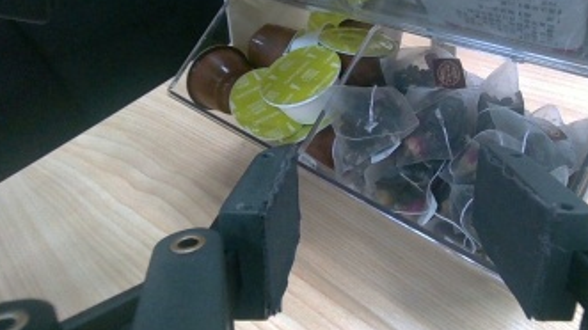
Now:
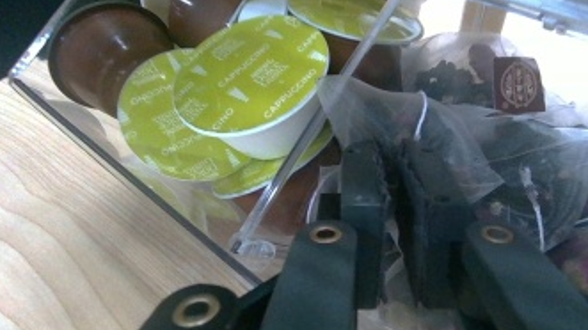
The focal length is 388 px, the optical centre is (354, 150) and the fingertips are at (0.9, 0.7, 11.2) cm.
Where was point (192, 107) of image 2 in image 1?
[271, 94]
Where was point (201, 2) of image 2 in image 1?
[267, 41]
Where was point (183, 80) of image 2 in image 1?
[265, 82]
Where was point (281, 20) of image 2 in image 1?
[315, 47]
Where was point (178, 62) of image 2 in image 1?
[259, 75]
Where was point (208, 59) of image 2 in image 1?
[277, 71]
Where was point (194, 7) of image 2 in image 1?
[263, 45]
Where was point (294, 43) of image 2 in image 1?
[322, 59]
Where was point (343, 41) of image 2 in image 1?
[348, 56]
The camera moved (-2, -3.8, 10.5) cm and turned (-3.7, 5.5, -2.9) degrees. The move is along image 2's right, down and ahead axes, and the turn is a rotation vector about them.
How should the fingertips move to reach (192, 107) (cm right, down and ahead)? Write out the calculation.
Match in image 1: (271, 94)
Lens distortion: small
With the camera's turn undone = (271, 94) rotated by (3.7, -5.5, 2.9) degrees = (234, 61)
Shift in y = 61 - 107 = -46 px
Pixels from centre = 61 - 150 = -89 px
Depth = (focal length * move down - pixels from centre * move ahead) / shift = (388 * (-3.8) - (-89) * 10.5) / (-46) = (-1474.4 - (-934.5)) / (-46) = -539.9 / (-46) = 11.7 cm
Right of the camera = (x - centre x) * depth / focal length = (192 - 354) * 11.7 / 388 = -4.9 cm
Down from the camera = (y - centre y) * depth / focal length = (107 - 150) * 11.7 / 388 = -1.3 cm
From the fingertips = (right, down, depth) - fingertips = (-4.9, -1.3, 11.7) - (0.9, 0.7, 11.2) = (-5.8, -2.0, 0.5) cm
Is that point where the fingertips would close? no
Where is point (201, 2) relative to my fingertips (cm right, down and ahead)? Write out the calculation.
Match in image 1: (267, 41)
Lens distortion: small
With the camera's turn undone = (267, 41) rotated by (3.7, -5.5, 2.9) degrees = (231, 5)
Shift in x = 231 - 201 = 30 px
Pixels from centre = 231 - 354 = -123 px
Depth = (focal length * move right - pixels from centre * move ahead) / shift = (388 * (-2) - (-123) * 10.5) / 30 = (-776 - (-1291.5)) / 30 = 515.5 / 30 = 17.2 cm
Right of the camera = (x - centre x) * depth / focal length = (201 - 354) * 17.2 / 388 = -6.8 cm
Down from the camera = (y - centre y) * depth / focal length = (2 - 150) * 17.2 / 388 = -6.6 cm
From the fingertips = (right, down, depth) - fingertips = (-6.8, -6.6, 17.2) - (0.9, 0.7, 11.2) = (-7.7, -7.3, 6.0) cm
Is that point where the fingertips would close? no
